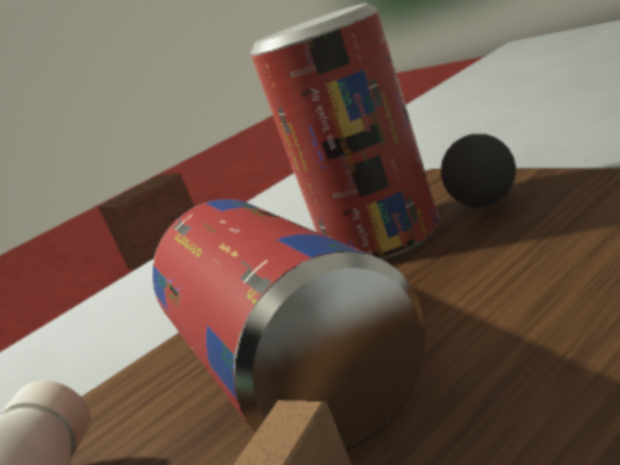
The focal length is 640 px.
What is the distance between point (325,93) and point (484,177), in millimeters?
96 mm

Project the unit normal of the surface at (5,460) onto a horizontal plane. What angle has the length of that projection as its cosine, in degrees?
42°

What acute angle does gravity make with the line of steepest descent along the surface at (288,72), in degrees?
0°

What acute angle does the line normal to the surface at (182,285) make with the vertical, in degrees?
53°

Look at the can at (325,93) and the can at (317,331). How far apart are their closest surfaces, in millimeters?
26 mm

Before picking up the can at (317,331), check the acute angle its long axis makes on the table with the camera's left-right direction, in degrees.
63°

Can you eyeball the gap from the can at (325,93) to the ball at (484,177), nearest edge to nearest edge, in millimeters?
8 mm

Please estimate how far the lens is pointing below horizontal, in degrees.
20°

